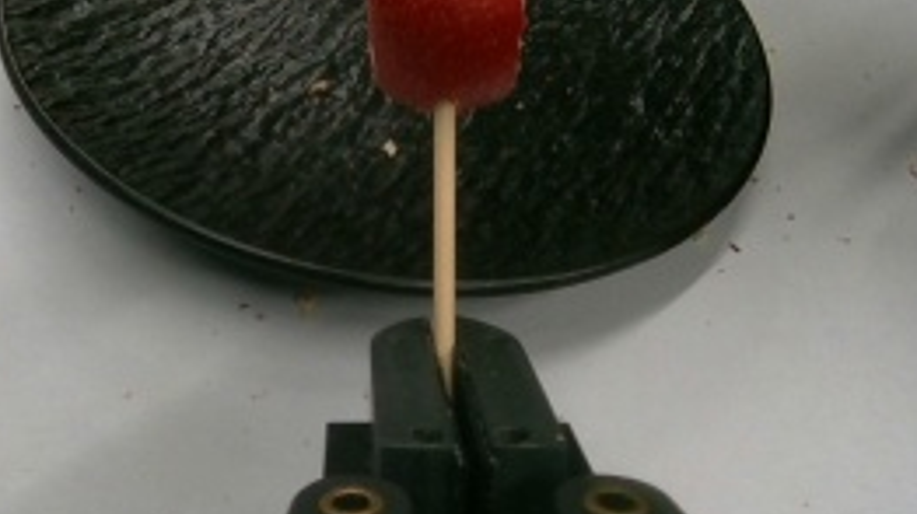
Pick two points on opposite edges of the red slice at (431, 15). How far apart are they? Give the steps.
True size ~ 1.8 cm
Edge pixels: (369, 15), (523, 15)
Size in the image = 523 - 369 = 154 px
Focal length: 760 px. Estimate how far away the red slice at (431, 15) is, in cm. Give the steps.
Distance = focal length * true size / size in the image = 760 * 1.8 / 154 = 8.9 cm
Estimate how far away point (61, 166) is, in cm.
19.0
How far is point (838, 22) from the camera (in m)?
0.269
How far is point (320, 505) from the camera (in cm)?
7.1
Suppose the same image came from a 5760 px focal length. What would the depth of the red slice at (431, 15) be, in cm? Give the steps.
Distance = focal length * true size / size in the image = 5760 * 1.8 / 154 = 67.3 cm
